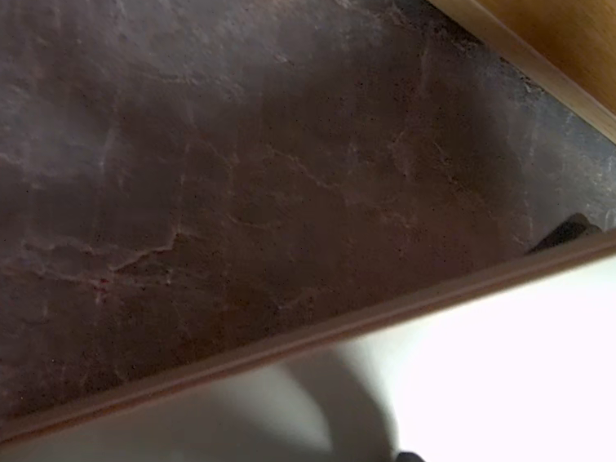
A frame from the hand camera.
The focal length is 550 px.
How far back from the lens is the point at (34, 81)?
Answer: Approximately 11 cm.
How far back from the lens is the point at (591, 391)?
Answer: Approximately 12 cm.
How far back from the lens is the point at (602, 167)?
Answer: Approximately 28 cm.
